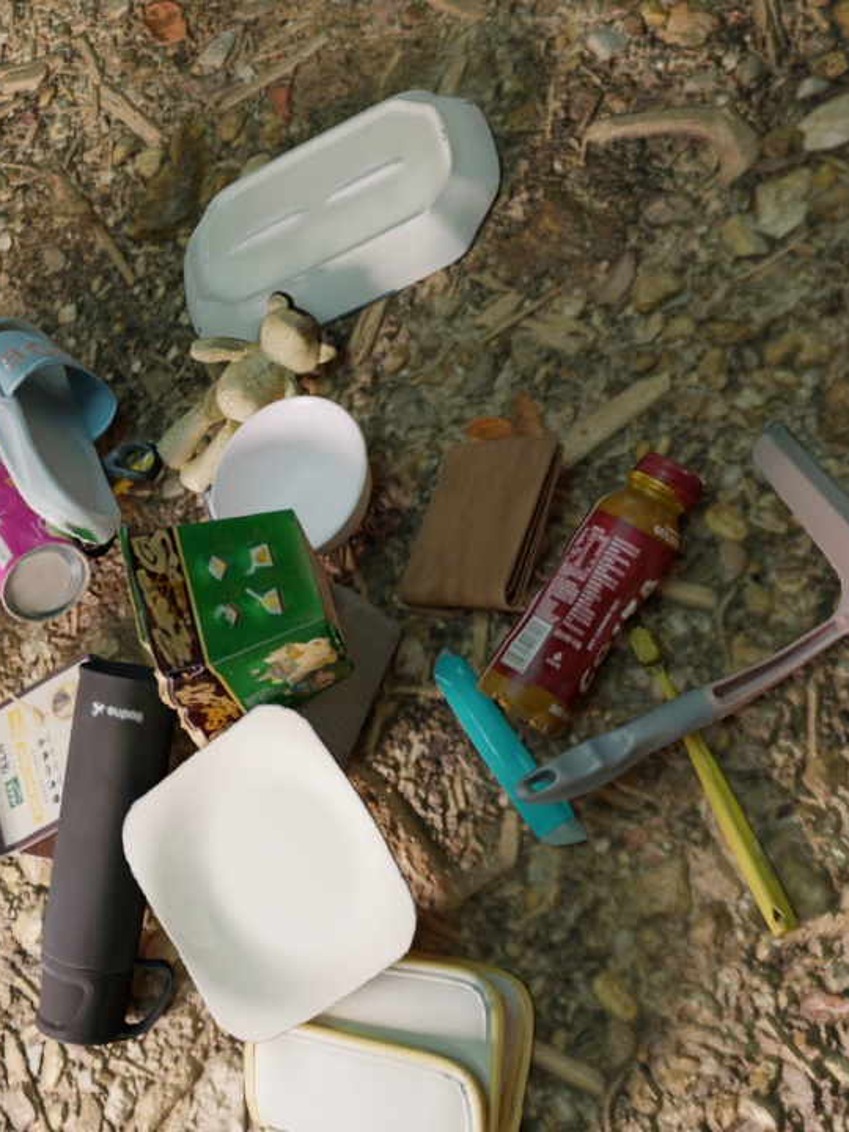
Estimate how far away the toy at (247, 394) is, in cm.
104.8
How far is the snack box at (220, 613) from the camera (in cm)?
85.6
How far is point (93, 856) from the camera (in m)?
0.913
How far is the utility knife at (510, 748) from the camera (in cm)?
88.2
